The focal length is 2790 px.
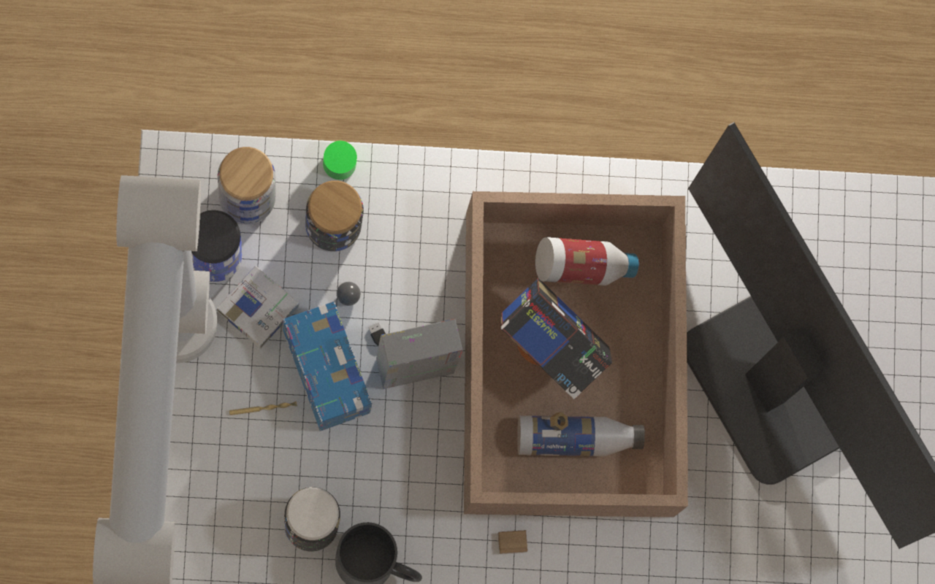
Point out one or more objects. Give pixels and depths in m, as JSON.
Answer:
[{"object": "jar", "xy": [247, 185], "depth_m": 3.349}, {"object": "bottle", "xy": [576, 436], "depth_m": 3.407}]

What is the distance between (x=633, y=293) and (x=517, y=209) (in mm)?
192

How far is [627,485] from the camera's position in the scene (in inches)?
135.75

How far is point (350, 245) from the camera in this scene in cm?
347.5

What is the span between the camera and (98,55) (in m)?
4.426

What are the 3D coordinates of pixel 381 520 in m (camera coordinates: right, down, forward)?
(-0.105, 0.280, 3.422)

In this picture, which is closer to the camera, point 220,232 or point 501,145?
point 220,232

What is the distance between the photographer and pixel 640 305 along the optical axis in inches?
137.50

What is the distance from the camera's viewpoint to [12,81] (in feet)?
14.465

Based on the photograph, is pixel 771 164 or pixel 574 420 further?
pixel 771 164

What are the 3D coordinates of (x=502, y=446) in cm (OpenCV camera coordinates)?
(4.4, 19.1, 344.7)

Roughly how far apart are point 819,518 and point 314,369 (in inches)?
25.80

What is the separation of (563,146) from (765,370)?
114.4cm

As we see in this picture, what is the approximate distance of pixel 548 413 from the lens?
3459mm

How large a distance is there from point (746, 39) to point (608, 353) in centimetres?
126.9

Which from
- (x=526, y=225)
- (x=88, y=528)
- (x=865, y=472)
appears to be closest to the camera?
(x=865, y=472)

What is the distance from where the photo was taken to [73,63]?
4.421 metres

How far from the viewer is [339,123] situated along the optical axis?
4.432 m
